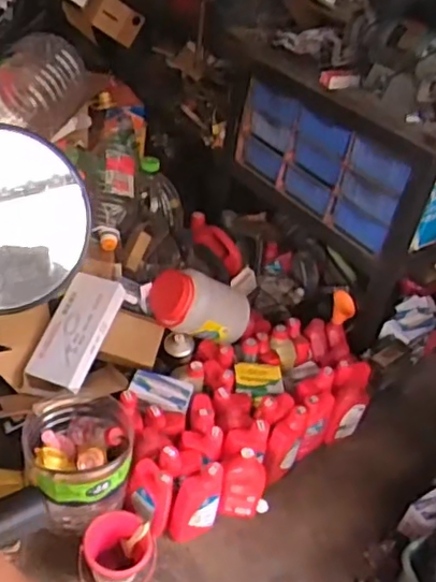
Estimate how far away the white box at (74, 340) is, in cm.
172.5
